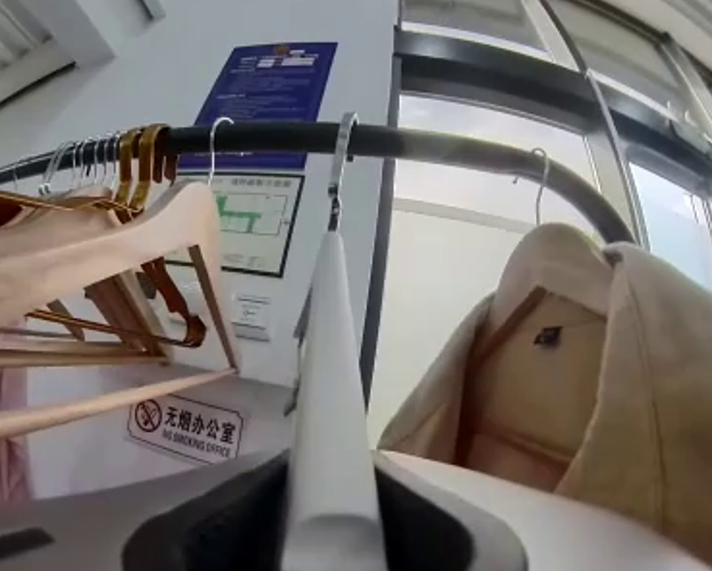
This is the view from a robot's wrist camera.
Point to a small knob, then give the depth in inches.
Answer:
Not in frame
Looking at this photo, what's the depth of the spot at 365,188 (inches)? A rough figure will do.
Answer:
22
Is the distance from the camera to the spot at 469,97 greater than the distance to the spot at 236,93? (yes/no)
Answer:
Yes
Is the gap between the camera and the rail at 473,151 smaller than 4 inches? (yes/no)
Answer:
No
